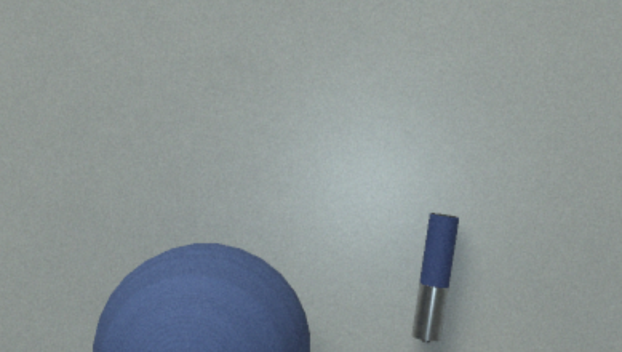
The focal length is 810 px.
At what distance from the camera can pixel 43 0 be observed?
0.960ft

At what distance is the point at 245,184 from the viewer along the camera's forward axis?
0.954ft

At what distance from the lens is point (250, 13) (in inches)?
11.39

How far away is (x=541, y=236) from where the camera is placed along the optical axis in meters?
0.286

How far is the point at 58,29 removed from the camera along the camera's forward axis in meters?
0.293

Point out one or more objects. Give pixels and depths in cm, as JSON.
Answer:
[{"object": "ball", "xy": [202, 351], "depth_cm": 22.6}, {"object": "battery", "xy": [435, 277], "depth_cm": 27.8}]

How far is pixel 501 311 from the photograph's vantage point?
28.7 centimetres

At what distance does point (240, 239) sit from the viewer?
29.1 centimetres
